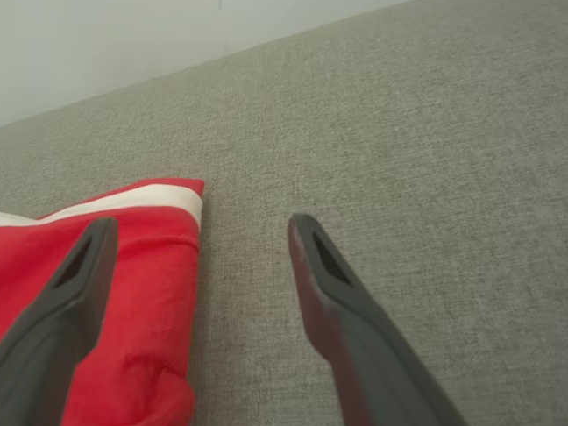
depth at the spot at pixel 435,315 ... 0.15 m
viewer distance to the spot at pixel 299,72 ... 0.28 m
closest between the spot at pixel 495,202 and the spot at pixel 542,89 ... the spot at pixel 495,202
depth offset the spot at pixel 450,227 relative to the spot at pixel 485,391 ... 0.03 m
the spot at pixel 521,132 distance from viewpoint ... 0.19 m
